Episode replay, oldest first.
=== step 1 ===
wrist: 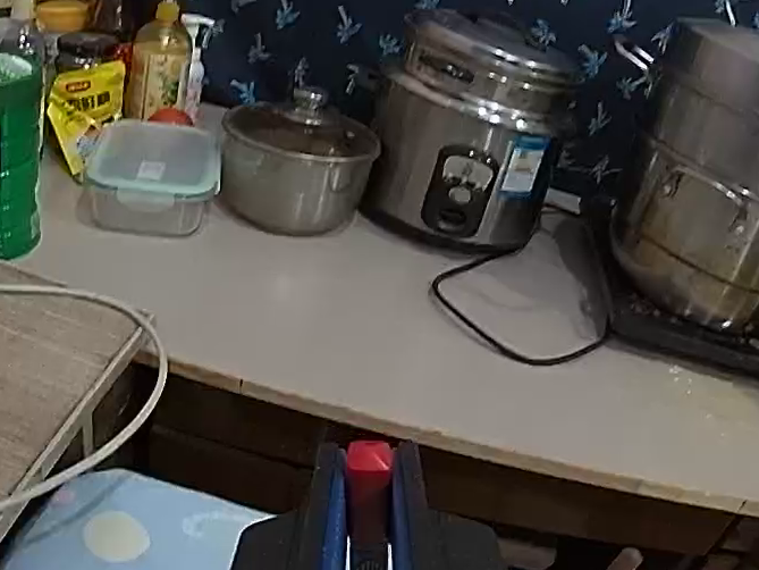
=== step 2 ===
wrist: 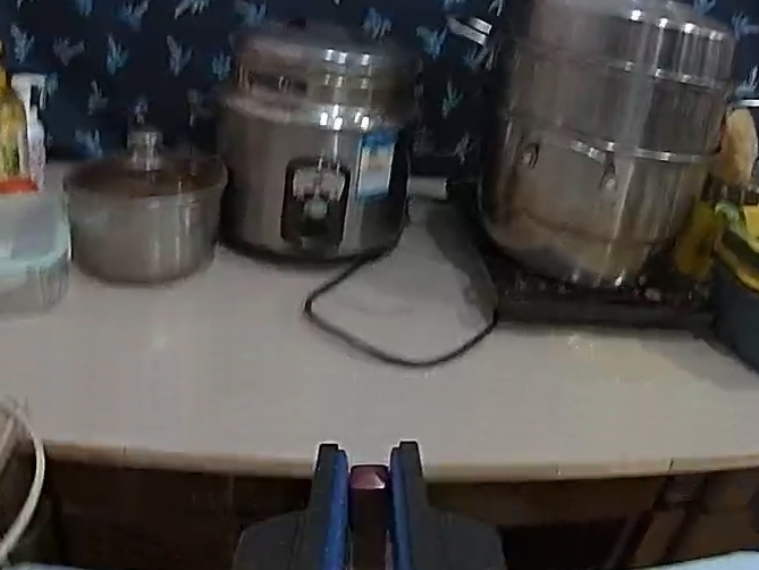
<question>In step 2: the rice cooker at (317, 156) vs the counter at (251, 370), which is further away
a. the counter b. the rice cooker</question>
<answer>b</answer>
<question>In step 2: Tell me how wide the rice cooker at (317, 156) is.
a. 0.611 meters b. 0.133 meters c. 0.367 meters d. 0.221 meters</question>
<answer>d</answer>
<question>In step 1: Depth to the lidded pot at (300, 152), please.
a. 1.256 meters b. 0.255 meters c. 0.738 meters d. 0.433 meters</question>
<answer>c</answer>
